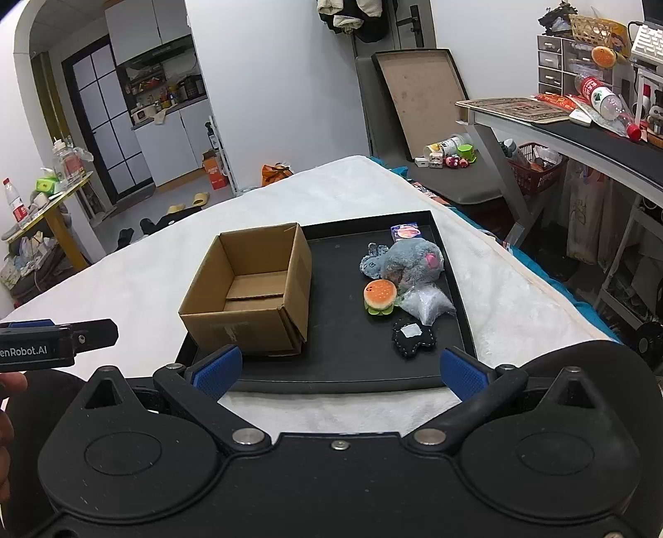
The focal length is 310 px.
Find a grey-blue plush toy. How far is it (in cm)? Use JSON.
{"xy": [415, 260], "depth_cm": 40.9}
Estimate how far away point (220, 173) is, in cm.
219.8
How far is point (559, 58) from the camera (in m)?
0.443
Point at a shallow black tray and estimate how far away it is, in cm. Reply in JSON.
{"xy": [348, 354], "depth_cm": 40.0}
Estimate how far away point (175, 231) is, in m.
0.806
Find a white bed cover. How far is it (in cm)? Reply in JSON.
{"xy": [521, 320], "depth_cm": 37.3}
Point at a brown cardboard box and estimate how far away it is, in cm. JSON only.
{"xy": [247, 296], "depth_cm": 50.2}
